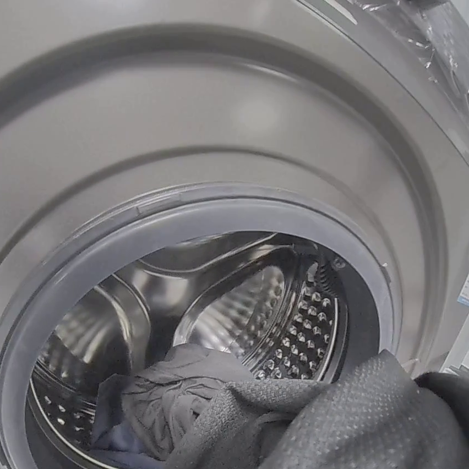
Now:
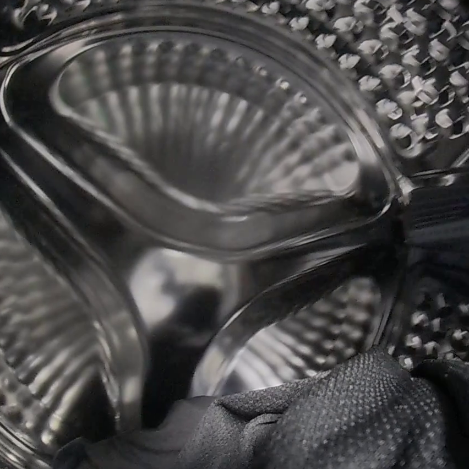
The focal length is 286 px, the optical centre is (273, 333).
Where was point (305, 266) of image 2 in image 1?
[238, 267]
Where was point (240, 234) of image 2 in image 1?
[196, 258]
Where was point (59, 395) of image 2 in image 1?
[97, 351]
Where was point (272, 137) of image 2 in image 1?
hidden
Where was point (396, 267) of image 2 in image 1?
[294, 259]
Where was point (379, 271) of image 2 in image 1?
[282, 262]
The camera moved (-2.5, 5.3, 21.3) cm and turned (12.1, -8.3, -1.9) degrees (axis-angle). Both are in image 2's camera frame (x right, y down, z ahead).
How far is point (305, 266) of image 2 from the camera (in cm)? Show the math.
Match in image 1: (238, 267)
Lens distortion: small
Corrected for the turn = (238, 267) rotated by (-12.1, 8.3, 1.9) degrees = (281, 328)
Disparity in y = 328 − 266 = 62 px
Pixels from centre = 328 − 333 = -5 px
Depth = (focal length × move down − pixels from centre × move ahead) / disparity = (286 × 5.3 − (-5) × 21.3) / 62 = (1515.8 − (-106.5)) / 62 = 1622.3 / 62 = 26.2 cm
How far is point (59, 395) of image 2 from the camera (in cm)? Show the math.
Match in image 1: (97, 351)
Lens distortion: too large to triangulate
Estimated depth ≈ 22.1 cm
